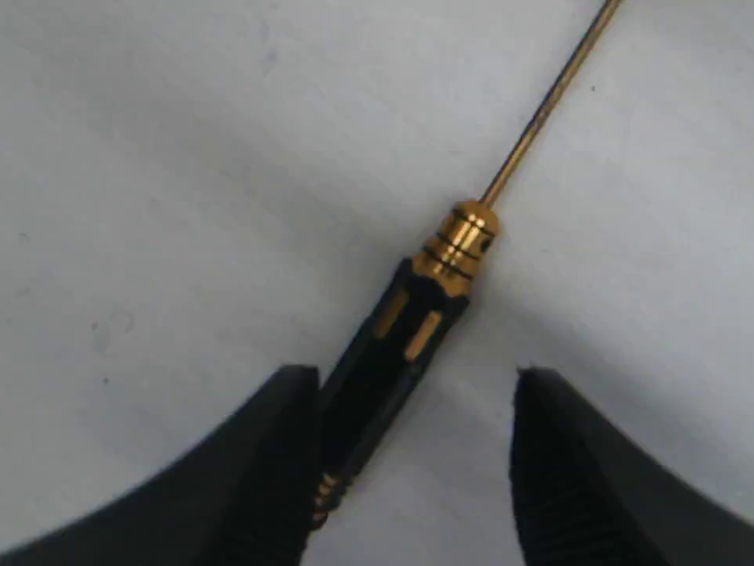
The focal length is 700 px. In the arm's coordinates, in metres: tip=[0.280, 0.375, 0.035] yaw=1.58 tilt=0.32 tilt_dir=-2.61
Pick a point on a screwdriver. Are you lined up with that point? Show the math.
Screwdriver: at (401, 346)
Spot straight below the gripper: (447, 352)
Gap right in the image ~ -0.009 m
Gap up in the image ~ 0.004 m
Image right, in the arm's axes = (cos(yaw), sin(yaw)) = (cos(1.58), sin(1.58)) = (-0.009, 1.000)
Image up, in the arm's axes = (-sin(yaw), cos(yaw)) = (-1.000, -0.009)
Move = gap right * image right + gap up * image up = -0.009 * (-0.009, 1.000) + 0.004 * (-1.000, -0.009) = (-0.004, -0.009) m
Target = tip + move = (0.280, 0.375) + (-0.004, -0.009) = (0.276, 0.366) m
Length of the move = sqrt((-0.004)**2 + (-0.009)**2) = 0.010 m
Lined up (within 0.02 m)? 0.010 < 0.02, so yes
